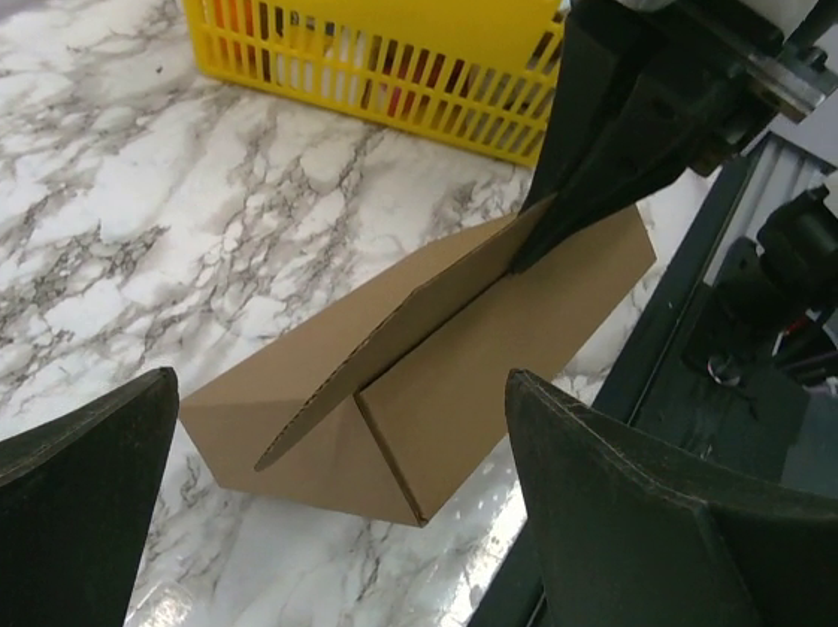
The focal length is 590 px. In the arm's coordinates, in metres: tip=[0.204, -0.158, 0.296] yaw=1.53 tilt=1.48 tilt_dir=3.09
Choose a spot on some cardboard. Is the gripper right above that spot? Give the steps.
Cardboard: pixel (368, 412)
Spot straight below the gripper: (289, 579)
Offset right in the image ≈ 0.017 m
Offset up in the image ≈ 0.022 m
Image right, in the arm's axes = (cos(yaw), sin(yaw)) = (cos(1.53), sin(1.53)) = (0.041, 0.999)
Image up, in the arm's axes = (-sin(yaw), cos(yaw)) = (-0.999, 0.041)
Move = offset right · image right + offset up · image up = 0.017 · (0.041, 0.999) + 0.022 · (-0.999, 0.041) = (-0.021, 0.018) m
Target = tip + move = (0.204, -0.158) + (-0.021, 0.018) = (0.183, -0.140) m
Length of the move = √((-0.021)² + 0.018²) = 0.028 m
Lined up (within 0.02 m)? 0.028 ≥ 0.02, so no
